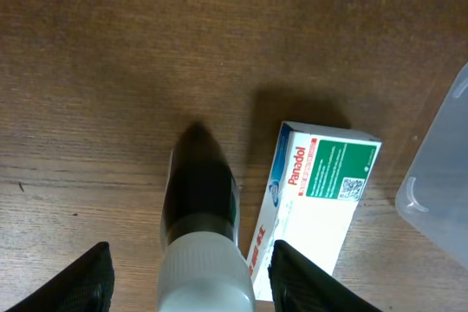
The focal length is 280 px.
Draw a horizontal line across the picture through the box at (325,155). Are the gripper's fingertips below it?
Yes.
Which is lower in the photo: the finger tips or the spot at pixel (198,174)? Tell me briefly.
In the photo, the finger tips appear lower than the spot at pixel (198,174).
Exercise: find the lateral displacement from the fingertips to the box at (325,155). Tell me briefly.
Something like 7 centimetres to the right.
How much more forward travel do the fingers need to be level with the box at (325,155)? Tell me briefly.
The box at (325,155): 7 centimetres.
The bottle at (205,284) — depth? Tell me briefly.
It's roughly 7 centimetres from the lens.
